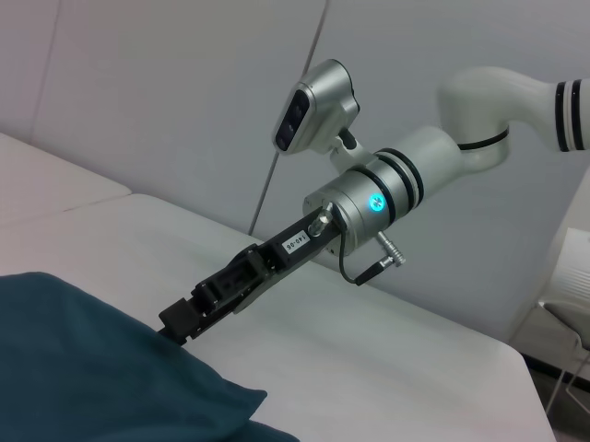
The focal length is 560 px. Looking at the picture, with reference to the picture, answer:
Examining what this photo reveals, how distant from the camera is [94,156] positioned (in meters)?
0.891

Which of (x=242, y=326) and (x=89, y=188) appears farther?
(x=89, y=188)

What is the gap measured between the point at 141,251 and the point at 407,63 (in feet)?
1.394

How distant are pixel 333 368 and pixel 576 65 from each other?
1.635 ft

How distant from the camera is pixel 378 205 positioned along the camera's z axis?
0.489 m

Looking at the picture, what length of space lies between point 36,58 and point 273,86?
380 mm

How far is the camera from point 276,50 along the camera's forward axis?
0.790 m

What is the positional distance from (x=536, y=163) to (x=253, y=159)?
390 mm

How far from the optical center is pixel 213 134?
839 millimetres

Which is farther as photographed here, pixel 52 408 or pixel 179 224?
pixel 179 224

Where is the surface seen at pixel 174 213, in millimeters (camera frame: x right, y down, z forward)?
(-167, -17, 824)

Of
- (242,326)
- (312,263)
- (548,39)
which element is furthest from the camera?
(312,263)

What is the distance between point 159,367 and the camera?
0.418 m

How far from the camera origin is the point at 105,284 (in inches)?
21.42

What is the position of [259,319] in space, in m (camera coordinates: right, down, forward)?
(-0.030, 0.100, 0.587)

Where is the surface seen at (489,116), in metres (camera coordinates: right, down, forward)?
(0.180, -0.097, 0.507)

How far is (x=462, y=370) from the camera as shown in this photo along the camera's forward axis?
0.641 metres

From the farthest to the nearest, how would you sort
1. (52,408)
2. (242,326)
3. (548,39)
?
1. (548,39)
2. (242,326)
3. (52,408)

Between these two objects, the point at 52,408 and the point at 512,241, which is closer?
the point at 52,408

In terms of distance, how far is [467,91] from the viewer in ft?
1.656

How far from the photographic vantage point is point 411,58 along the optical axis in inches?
29.64

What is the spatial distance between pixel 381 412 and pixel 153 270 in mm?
281

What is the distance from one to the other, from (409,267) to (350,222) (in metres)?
0.368
